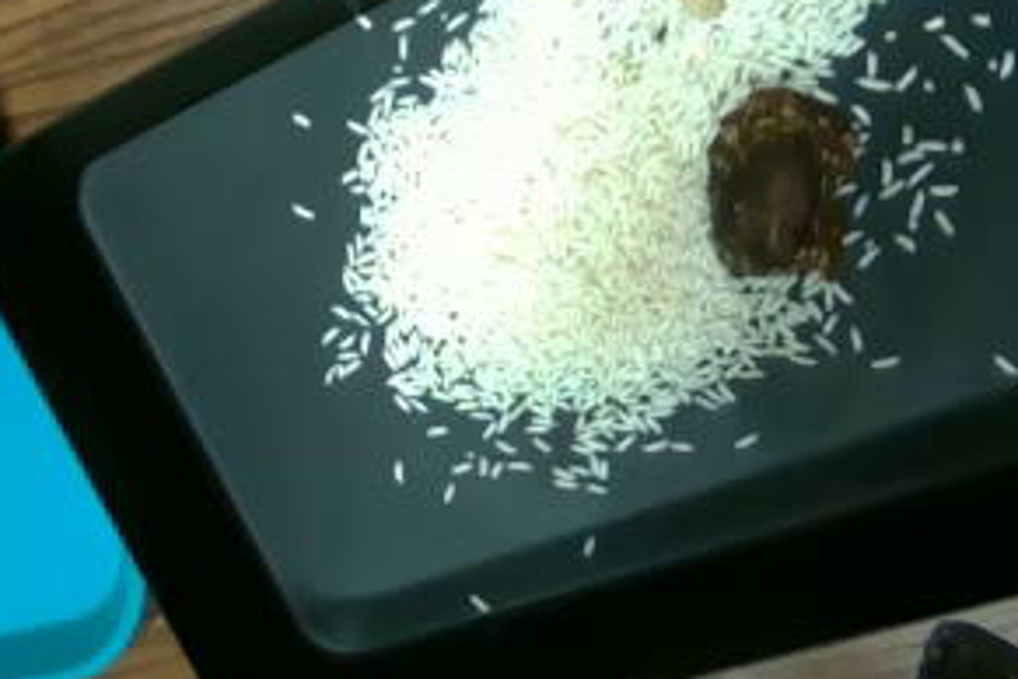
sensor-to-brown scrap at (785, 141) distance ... 26.2 cm
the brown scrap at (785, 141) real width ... 3.0 cm
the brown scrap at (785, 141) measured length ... 4.3 cm
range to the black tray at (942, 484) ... 27.6 cm
